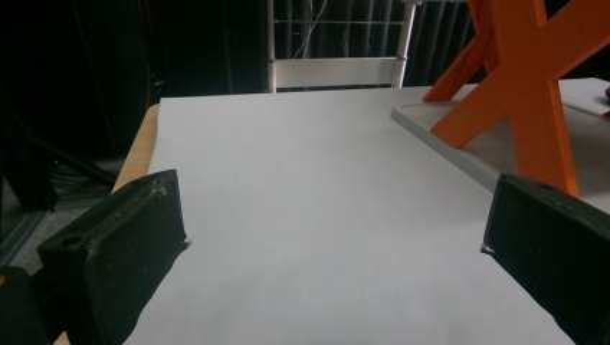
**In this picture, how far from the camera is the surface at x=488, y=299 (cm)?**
15.1 cm

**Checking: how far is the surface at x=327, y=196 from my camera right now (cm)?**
22.2 cm

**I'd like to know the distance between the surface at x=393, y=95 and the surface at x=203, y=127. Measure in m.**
0.261 m

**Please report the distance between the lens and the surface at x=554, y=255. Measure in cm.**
7.2 cm

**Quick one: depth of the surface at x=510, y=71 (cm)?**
21.0 cm

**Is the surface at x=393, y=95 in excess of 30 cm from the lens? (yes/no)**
yes

